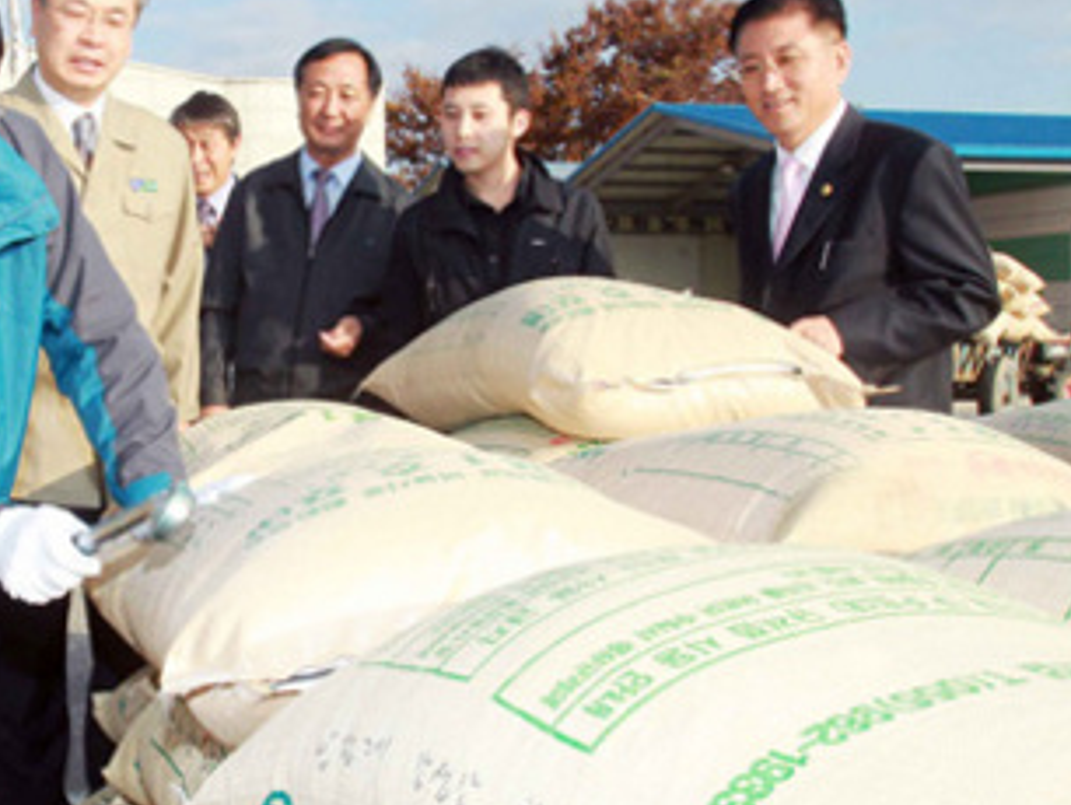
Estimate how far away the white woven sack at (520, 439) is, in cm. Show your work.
Edges: (449, 434), (591, 443)
Physical size ≈ 26.9 cm
Size in pixels = √((591 - 449)² + (443 - 434)²) = 142 px
Focal length ≈ 1410 px
Depth = focal length × physical size / size in pixels = 1410 × 26.9 / 142 = 267.1 cm
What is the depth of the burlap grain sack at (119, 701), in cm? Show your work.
Edges: (93, 720), (157, 690)
Physical size ≈ 11.6 cm
Size in pixels = √((157 - 93)² + (720 - 690)²) = 71 px
Depth = focal length × physical size / size in pixels = 1410 × 11.6 / 71 = 230.4 cm
